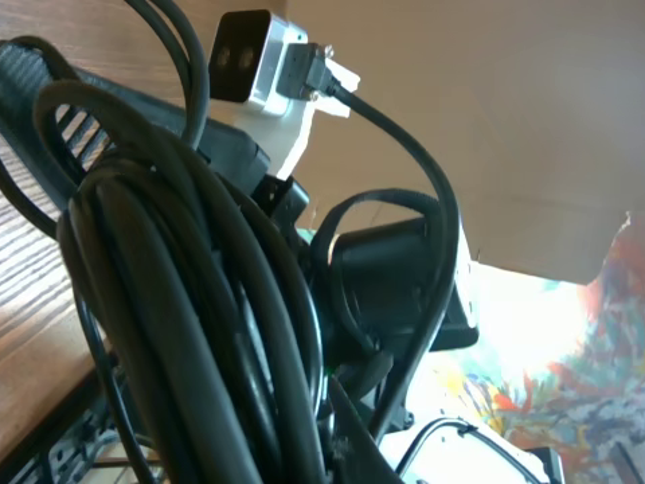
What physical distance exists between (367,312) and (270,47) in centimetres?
12.9

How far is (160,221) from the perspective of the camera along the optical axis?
7.6cm

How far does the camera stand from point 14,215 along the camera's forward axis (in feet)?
0.917

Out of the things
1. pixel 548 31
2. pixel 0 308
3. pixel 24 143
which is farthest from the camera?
pixel 548 31

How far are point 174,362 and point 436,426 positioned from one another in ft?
0.894

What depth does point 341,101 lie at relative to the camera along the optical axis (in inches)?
8.35

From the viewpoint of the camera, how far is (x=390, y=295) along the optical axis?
8.18 inches

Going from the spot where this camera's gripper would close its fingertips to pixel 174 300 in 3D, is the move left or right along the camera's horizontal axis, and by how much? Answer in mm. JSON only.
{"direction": "left", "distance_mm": 17}

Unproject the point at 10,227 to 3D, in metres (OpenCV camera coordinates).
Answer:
(-0.209, -0.009, 0.278)

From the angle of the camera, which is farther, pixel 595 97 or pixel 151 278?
pixel 595 97

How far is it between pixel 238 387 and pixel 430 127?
76.8 centimetres

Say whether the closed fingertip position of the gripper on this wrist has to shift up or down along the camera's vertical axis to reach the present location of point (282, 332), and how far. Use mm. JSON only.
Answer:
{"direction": "up", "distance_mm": 19}

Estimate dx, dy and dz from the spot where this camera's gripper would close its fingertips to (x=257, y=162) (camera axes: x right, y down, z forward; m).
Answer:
(-0.018, -0.064, 0.067)

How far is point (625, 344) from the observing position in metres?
2.436

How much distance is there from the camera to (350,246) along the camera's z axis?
8.64 inches

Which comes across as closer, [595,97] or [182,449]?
[182,449]

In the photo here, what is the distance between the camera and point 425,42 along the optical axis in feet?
2.377

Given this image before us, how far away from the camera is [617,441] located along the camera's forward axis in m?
2.743

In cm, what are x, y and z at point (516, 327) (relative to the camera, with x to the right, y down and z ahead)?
(110.6, 48.8, 254.5)

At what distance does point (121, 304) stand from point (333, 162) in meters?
0.789

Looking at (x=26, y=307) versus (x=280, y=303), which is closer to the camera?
(x=280, y=303)

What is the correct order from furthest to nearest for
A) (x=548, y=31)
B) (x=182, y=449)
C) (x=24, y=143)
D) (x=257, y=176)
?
(x=548, y=31) > (x=257, y=176) > (x=24, y=143) > (x=182, y=449)

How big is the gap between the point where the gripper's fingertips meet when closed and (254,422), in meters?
0.028

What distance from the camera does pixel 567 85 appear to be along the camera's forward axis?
28.21 inches

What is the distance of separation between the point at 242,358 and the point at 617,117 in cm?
84.5

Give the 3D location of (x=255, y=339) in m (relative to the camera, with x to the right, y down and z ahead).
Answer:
(-0.011, 0.016, 0.072)

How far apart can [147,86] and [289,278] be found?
38.1 centimetres
